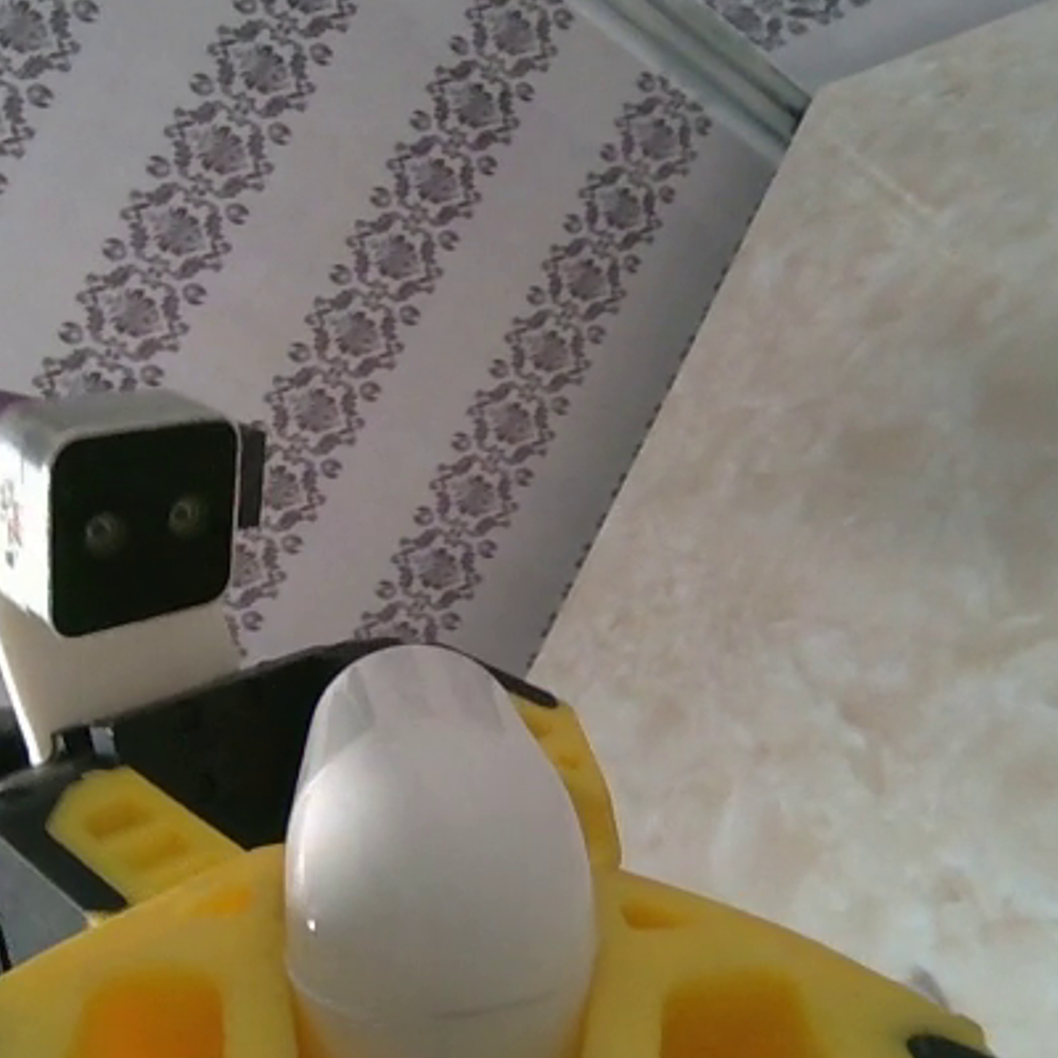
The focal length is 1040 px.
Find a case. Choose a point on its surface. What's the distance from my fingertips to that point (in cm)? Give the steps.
Where the fingertips would meet: at (449, 919), depth ≈ 9.3 cm
Case: at (437, 808), depth ≈ 7.7 cm
Ahead = object depth − fingertip depth = 7.7 − 9.3 = -1.6 cm
Right of the fingertips ≈ -0.1 cm
Down from the fingertips ≈ -1.5 cm
Total distance = √(ahead² + right² + down²) = √((-1.6)² + (-0.1)² + (-1.5)²) = 2.2 cm
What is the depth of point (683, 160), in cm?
78.6
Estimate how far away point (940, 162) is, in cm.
57.7
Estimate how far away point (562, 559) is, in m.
0.80
